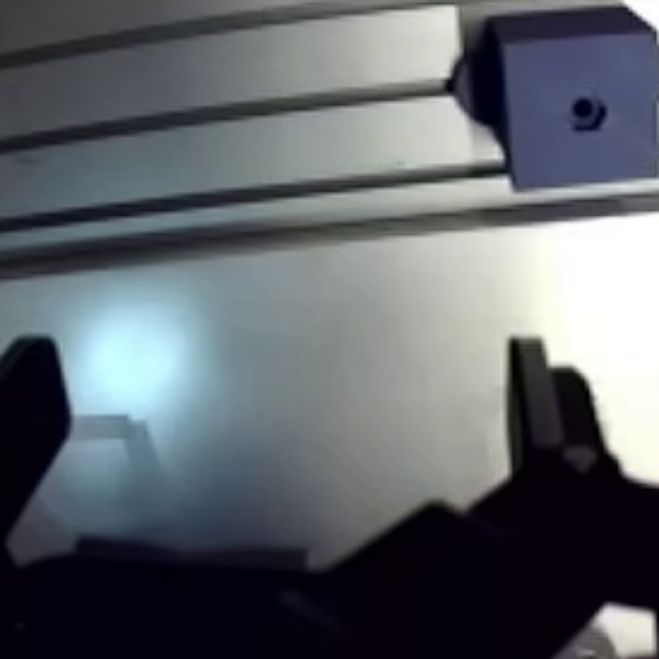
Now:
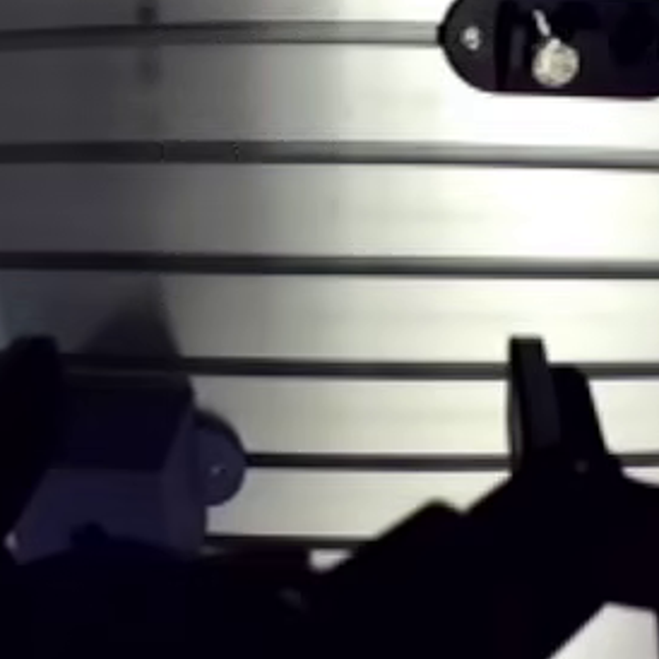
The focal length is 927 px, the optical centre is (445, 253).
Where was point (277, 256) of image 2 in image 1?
out of view
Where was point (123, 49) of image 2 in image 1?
out of view
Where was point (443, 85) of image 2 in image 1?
out of view
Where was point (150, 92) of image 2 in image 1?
out of view
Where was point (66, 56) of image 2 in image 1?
out of view
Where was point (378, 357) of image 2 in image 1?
out of view
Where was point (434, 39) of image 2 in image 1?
out of view
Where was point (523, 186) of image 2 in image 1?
out of view
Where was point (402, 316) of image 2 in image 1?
out of view
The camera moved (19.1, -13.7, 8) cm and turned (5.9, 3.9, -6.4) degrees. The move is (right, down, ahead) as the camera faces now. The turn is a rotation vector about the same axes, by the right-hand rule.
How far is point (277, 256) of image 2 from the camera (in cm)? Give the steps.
In image 1: out of view, so can't triangulate
Estimated depth ≈ 39.9 cm
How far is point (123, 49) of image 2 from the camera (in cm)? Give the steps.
In image 1: out of view, so can't triangulate
Estimated depth ≈ 36.2 cm
